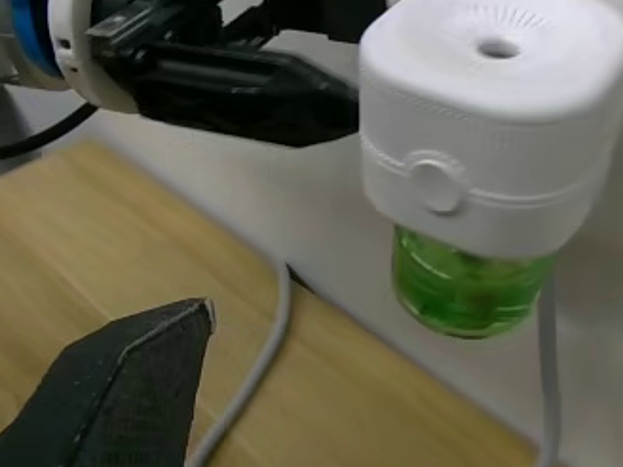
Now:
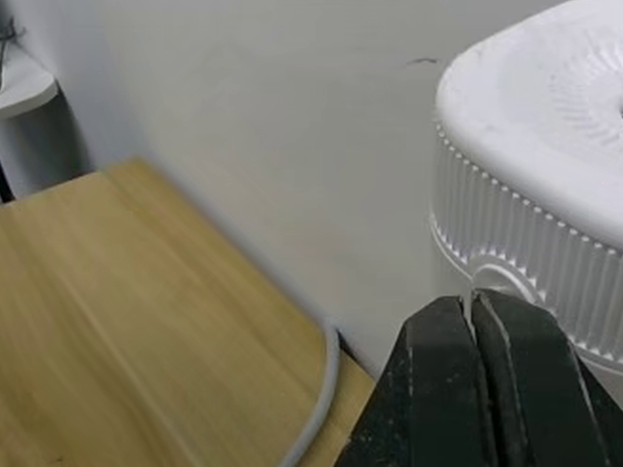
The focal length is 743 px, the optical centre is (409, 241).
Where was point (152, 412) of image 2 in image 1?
hidden
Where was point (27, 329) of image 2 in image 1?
[13, 294]
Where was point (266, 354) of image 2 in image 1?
[227, 290]
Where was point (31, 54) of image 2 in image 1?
out of view
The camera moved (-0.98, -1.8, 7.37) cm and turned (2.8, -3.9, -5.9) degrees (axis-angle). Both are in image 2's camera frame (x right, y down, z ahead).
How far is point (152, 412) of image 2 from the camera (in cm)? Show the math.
Same point in image 1: hidden, so can't triangulate
Depth by eye ≈ 38.4 cm
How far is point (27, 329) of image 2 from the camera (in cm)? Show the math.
Same point in image 1: (13, 294)
Lens distortion: small
Corrected for the turn = (13, 294) rotated by (-2.8, 3.9, 5.9) degrees = (69, 291)
Disparity in x = 69 − 27 = 42 px
Pixels from centre = 69 − 409 = -340 px
Depth = (focal length × move right − pixels from centre × move ahead) / disparity = (743 × (-0.98) − (-340) × 7.37) / 42 = (-728.14 − (-2505.8)) / 42 = 1777.66 / 42 = 42.3 cm
